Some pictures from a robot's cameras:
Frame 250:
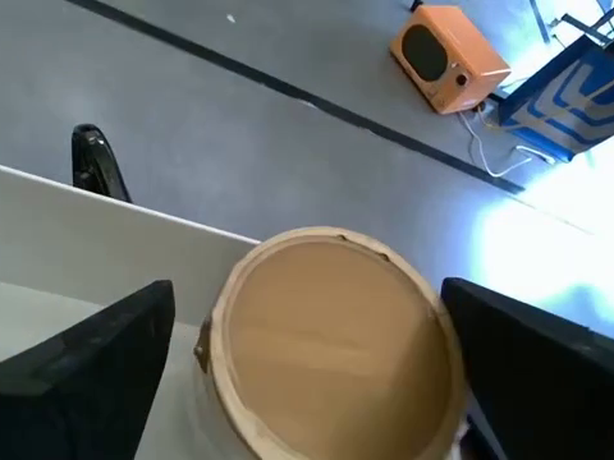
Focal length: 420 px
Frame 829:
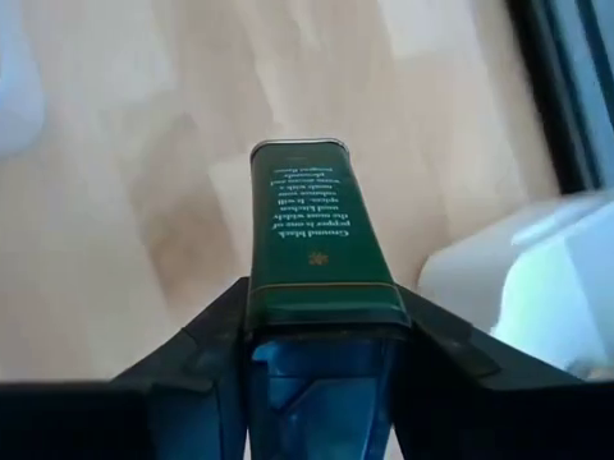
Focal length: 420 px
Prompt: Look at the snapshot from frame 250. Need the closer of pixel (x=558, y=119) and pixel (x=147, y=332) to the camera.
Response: pixel (x=147, y=332)

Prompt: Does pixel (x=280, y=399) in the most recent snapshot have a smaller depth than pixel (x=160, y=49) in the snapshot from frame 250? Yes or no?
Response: Yes.

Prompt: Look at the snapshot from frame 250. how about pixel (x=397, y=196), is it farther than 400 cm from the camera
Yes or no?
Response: No.

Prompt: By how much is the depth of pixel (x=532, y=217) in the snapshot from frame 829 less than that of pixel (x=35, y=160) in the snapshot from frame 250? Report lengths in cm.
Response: 79

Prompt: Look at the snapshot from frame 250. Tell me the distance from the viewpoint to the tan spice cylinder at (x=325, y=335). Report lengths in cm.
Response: 10

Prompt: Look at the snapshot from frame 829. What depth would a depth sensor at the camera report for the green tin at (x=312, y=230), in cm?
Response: 9

